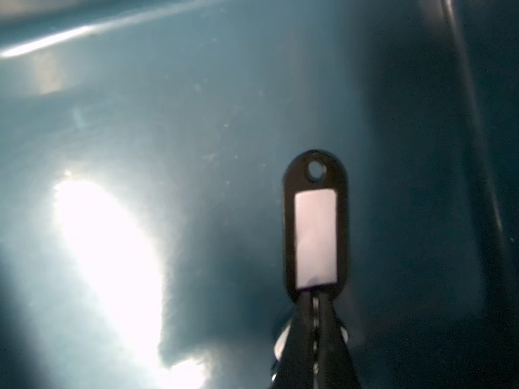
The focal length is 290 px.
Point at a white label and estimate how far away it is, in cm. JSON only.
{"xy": [315, 236], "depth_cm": 9.3}
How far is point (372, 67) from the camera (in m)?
0.101
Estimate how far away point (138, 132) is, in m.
0.088
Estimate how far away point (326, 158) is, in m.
0.094
